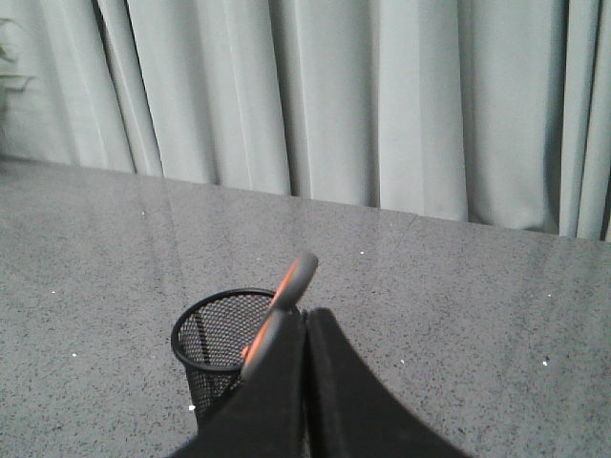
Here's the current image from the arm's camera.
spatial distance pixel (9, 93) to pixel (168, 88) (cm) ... 43
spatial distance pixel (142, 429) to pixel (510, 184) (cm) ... 55
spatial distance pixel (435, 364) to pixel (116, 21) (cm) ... 72
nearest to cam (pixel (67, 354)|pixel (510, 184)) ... pixel (67, 354)
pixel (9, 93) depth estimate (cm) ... 98
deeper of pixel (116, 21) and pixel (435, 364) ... pixel (116, 21)
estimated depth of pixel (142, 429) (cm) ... 36
